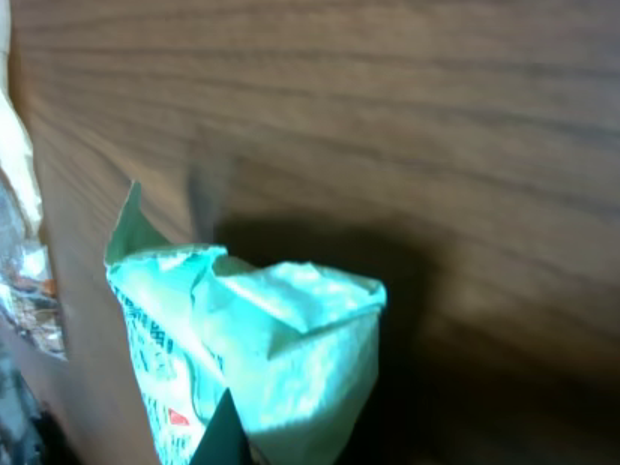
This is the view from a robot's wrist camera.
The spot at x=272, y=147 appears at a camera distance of 9 centimetres.
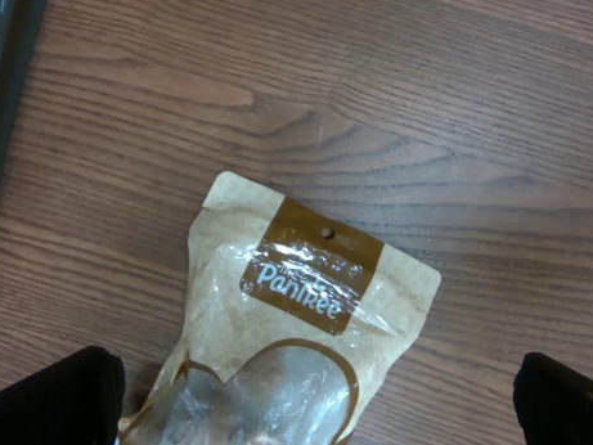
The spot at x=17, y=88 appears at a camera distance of 27 centimetres.
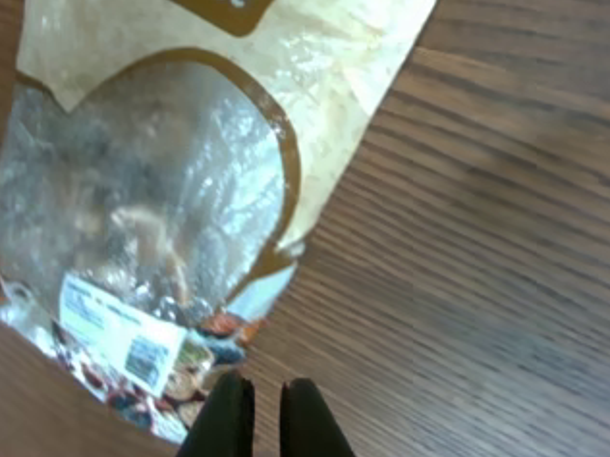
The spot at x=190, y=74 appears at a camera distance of 20 centimetres.
